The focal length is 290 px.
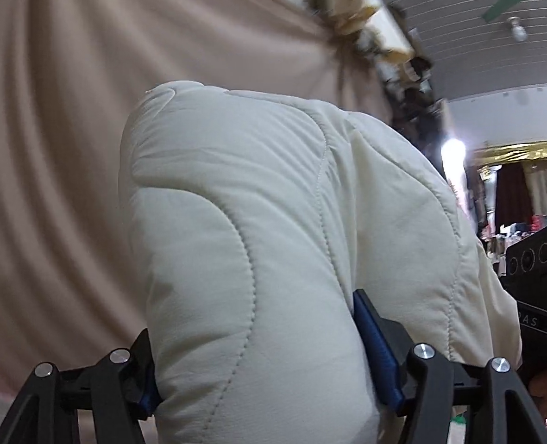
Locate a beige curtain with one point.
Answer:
[16,152]

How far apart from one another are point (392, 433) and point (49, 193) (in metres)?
0.482

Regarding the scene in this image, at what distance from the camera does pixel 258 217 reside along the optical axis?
0.099 m

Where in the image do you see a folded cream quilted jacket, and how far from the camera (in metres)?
(271, 222), 0.100 metres

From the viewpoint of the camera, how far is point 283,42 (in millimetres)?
647

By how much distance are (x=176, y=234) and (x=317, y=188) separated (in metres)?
0.062

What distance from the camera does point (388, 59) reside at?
87.2cm

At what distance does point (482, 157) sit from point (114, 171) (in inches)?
92.26

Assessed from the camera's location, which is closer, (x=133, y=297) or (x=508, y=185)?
(x=133, y=297)

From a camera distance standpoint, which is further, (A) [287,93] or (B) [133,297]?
(A) [287,93]

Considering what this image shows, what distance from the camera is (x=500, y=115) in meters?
1.645

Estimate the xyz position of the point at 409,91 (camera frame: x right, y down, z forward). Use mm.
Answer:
(597, -570, 1061)

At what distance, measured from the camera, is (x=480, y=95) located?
5.902ft

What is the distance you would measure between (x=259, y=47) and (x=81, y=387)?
0.709 meters

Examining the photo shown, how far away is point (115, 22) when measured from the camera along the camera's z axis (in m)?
0.365

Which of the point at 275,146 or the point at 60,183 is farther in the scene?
the point at 60,183

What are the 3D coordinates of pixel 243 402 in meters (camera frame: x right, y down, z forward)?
(-0.008, 0.051, 0.070)

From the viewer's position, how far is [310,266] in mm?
98

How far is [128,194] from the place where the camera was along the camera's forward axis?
10.7 cm
